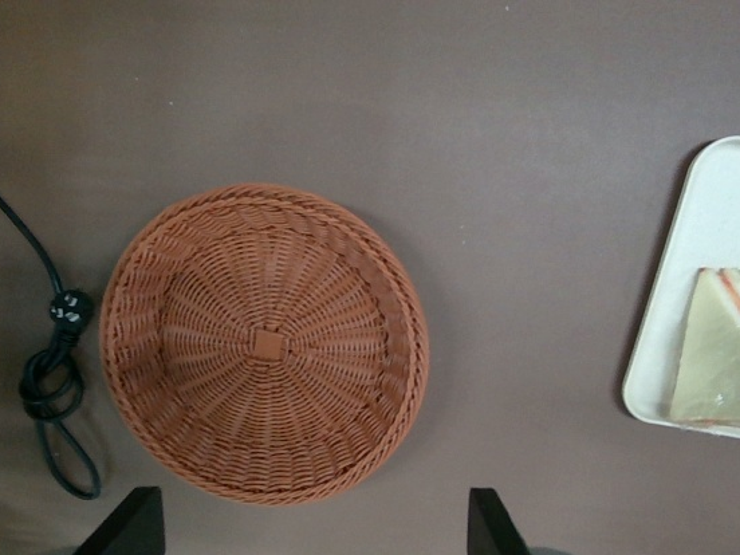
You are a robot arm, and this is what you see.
Is the breadth of the reddish-brown wicker basket smaller than 6 inches? Return a boolean.
false

Estimate how far from the lens the reddish-brown wicker basket is. (in inches)
19.4

